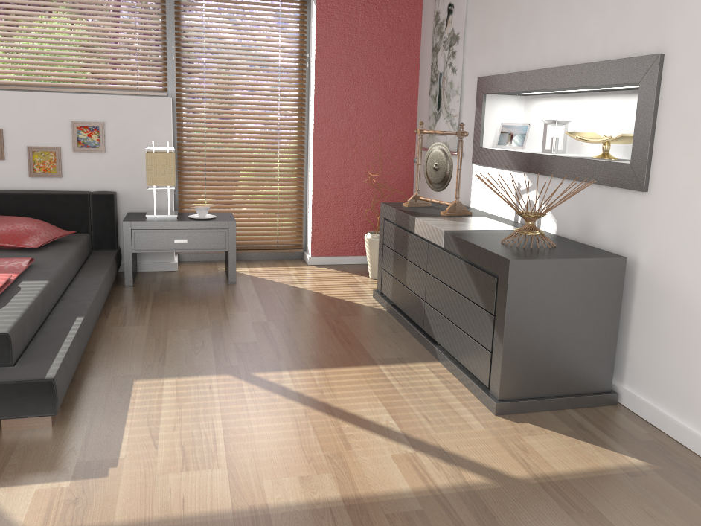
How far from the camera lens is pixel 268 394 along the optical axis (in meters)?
2.66

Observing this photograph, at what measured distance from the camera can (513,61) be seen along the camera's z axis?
3513 mm

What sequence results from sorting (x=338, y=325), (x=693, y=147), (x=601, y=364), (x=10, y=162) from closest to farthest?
(x=693, y=147) → (x=601, y=364) → (x=338, y=325) → (x=10, y=162)

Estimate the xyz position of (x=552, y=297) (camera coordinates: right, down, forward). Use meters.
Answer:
(0.77, 0.13, 2.50)

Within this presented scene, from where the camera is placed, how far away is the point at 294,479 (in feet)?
6.70

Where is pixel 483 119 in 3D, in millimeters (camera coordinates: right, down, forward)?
(784, -847, 3871)

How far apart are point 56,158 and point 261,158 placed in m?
1.43

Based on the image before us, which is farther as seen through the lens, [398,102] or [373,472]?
[398,102]

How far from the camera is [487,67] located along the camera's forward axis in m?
3.83

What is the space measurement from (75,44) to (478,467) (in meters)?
3.94

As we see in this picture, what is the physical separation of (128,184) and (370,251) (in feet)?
5.65

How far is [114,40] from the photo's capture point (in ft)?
15.0

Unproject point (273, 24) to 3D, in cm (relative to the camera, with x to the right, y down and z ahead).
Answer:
(-56, -174, 480)

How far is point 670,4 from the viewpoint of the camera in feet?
7.76

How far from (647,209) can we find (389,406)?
4.11 feet

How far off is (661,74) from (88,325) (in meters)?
2.61

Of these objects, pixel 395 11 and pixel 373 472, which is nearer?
pixel 373 472

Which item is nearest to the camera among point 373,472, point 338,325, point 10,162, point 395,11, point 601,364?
point 373,472

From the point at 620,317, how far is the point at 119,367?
2131 mm

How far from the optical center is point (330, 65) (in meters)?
4.77

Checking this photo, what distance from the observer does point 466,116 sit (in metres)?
4.13

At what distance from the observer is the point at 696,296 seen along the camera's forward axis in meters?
2.28

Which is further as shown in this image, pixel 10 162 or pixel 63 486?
pixel 10 162
